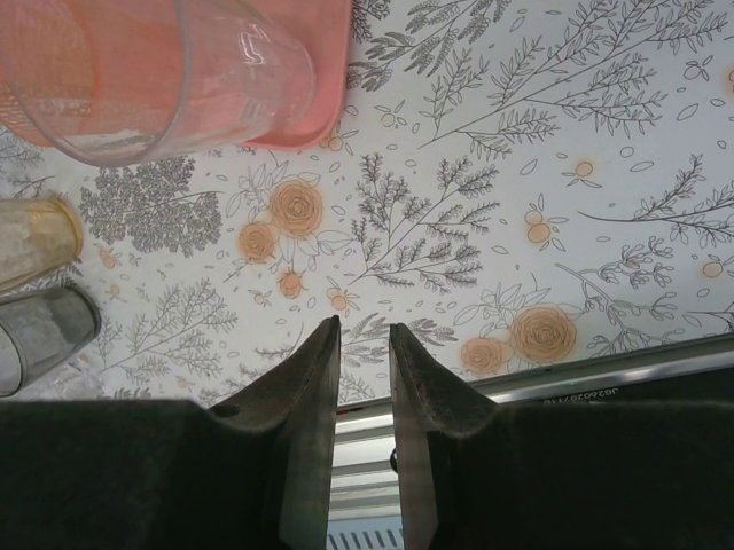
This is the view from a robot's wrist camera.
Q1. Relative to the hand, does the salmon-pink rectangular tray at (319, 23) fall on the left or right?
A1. Pretty sure it's left.

